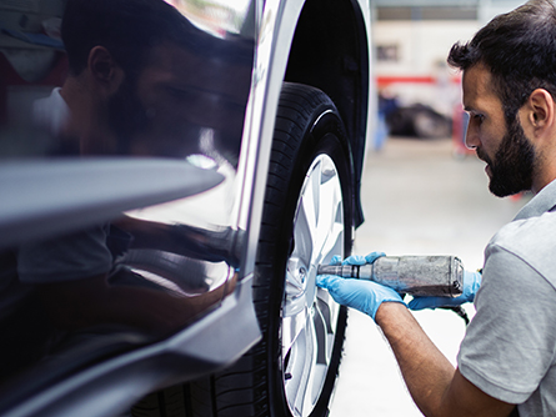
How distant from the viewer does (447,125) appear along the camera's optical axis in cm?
1605

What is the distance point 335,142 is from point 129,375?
0.84 metres

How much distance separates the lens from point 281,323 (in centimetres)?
123

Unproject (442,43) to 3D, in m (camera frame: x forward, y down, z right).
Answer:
(16.31, -3.71, 3.68)

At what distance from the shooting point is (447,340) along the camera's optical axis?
166 inches

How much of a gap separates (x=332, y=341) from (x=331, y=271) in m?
0.27

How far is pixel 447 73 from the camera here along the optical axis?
1613 cm

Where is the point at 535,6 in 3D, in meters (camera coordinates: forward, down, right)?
(1.34, -0.38, 0.48)

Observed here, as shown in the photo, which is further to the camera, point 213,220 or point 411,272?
point 411,272

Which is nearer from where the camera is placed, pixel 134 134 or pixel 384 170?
pixel 134 134

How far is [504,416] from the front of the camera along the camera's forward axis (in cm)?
128

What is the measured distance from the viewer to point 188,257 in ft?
2.79

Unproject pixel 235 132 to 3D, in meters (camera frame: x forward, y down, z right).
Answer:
(0.94, -0.09, -0.05)

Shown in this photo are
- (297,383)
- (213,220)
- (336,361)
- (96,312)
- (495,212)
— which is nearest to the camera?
(96,312)

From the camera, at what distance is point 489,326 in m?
1.21

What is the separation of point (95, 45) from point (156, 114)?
0.10 metres

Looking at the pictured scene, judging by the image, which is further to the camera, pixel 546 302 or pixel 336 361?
pixel 336 361

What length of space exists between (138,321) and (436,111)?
629 inches

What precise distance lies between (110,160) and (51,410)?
23 centimetres

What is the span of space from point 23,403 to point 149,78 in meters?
0.34

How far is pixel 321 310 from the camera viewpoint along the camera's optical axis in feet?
5.42

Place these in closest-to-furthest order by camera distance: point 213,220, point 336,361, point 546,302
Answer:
1. point 213,220
2. point 546,302
3. point 336,361

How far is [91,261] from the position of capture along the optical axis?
0.71 m
